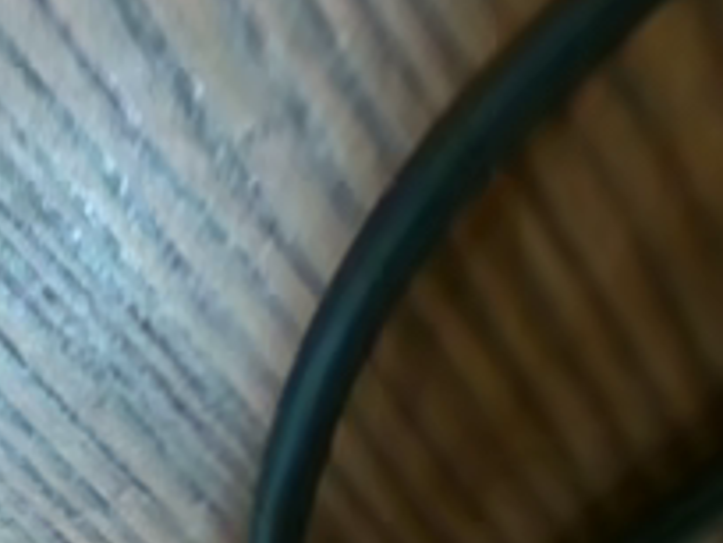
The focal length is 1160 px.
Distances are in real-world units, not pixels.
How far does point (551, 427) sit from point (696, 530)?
0.51 inches

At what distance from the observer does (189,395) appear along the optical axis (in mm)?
84

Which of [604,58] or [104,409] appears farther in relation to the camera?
[104,409]

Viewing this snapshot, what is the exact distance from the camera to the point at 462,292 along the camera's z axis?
75mm

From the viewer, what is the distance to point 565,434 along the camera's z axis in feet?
0.262

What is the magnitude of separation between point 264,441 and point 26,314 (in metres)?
0.020

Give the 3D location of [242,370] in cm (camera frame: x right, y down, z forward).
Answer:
(-0.9, 0.7, 8.2)

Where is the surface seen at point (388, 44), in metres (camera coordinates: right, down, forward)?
(0.001, -0.013, 0.067)

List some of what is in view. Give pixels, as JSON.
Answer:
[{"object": "cable strand", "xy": [359, 331]}]

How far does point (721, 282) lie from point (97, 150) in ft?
0.130

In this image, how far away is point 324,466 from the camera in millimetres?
85

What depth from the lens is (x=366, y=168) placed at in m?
0.071

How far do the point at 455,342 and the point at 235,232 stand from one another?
16mm

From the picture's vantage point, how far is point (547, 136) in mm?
69

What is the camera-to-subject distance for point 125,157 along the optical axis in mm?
74

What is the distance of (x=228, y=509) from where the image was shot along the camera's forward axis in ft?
0.293
